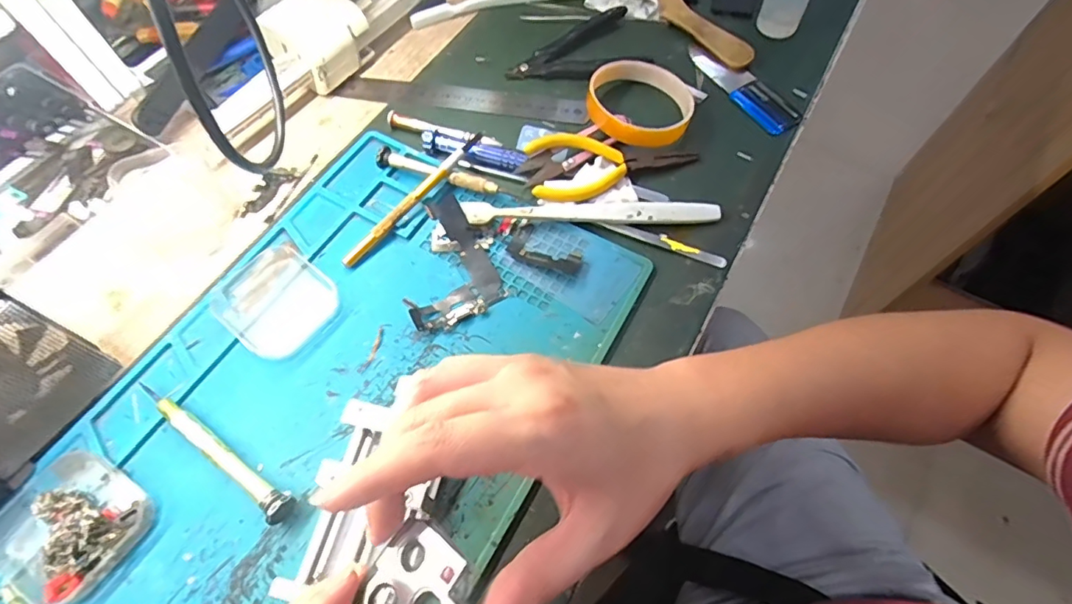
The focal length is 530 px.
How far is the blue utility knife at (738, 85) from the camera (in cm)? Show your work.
Opposite edges: (693, 46), (789, 130)
Actual size across the view ≈ 10.6 cm
Size in pixels = √((789 - 693)² + (130 - 46)²) = 128 px
Distance = focal length · actual size / size in pixels = 530 · 10.6 / 128 = 43.9 cm
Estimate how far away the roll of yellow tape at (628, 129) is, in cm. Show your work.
Opposite edges: (585, 103), (695, 103)
Actual size across the view ≈ 8.7 cm
Size in pixels = 695 - 585 = 110 px
Distance = focal length · actual size / size in pixels = 530 · 8.7 / 110 = 41.9 cm
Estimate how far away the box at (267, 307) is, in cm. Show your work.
Opposite edges: (240, 342), (316, 266)
Actual size across the view ≈ 7.1 cm
Size in pixels = √((316 - 240)² + (342 - 266)²) = 107 px
Distance = focal length · actual size / size in pixels = 530 · 7.1 / 107 = 35.2 cm
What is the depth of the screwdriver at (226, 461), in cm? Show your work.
Opposite edges: (140, 381), (280, 522)
Actual size across the view ≈ 11.4 cm
Size in pixels = √((280 - 140)² + (522 - 381)²) = 199 px
Distance = focal length · actual size / size in pixels = 530 · 11.4 / 199 = 30.4 cm
